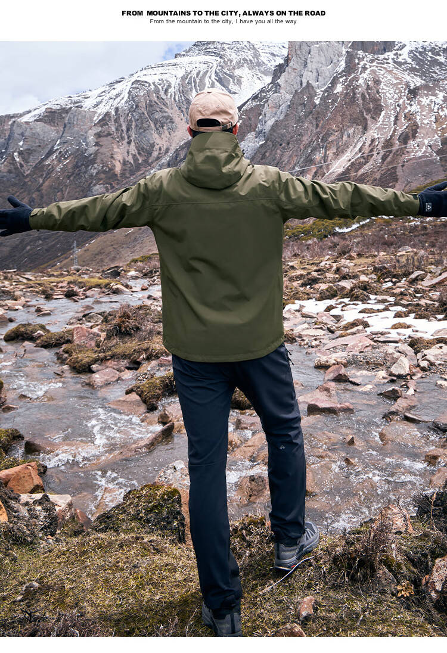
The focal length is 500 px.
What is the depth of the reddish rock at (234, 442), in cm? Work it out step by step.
Endpoints: (232, 431), (231, 453)
Actual span: about 19.1 cm
Span in the image = sqrt((232 - 231)^2 + (453 - 431)^2) = 22 px
Depth = focal length * actual span / span in the image = 500 * 19.1 / 22 = 434.1 cm
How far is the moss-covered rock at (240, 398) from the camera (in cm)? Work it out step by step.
Endpoints: (230, 405), (252, 405)
Actual span: about 23.5 cm
Span in the image = 252 - 230 = 22 px
Depth = focal length * actual span / span in the image = 500 * 23.5 / 22 = 534.1 cm
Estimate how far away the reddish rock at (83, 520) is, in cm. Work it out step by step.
Endpoints: (74, 509), (91, 525)
Actual span: about 13.9 cm
Span in the image = sqrt((91 - 74)^2 + (525 - 509)^2) = 23 px
Depth = focal length * actual span / span in the image = 500 * 13.9 / 23 = 302.2 cm
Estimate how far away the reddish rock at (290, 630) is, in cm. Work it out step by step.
Endpoints: (275, 633), (305, 633)
Actual span: about 10.9 cm
Span in the image = 305 - 275 = 30 px
Depth = focal length * actual span / span in the image = 500 * 10.9 / 30 = 181.7 cm
